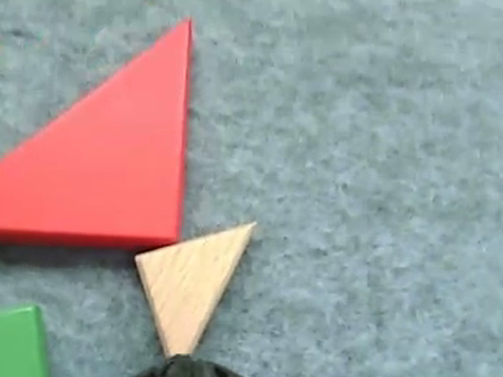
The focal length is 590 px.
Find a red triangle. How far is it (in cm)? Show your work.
Location: (94, 180)
Edge pixels: (52, 121), (147, 247)
Size in the image = √((147 - 52)² + (247 - 121)²) = 158 px
True size ≈ 4.4 cm
Distance = focal length × true size / size in the image = 590 × 4.4 / 158 = 16.4 cm
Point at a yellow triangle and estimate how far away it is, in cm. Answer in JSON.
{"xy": [184, 275], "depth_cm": 15.4}
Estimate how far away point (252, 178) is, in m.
0.17
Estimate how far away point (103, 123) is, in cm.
16.3
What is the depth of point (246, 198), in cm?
17.2
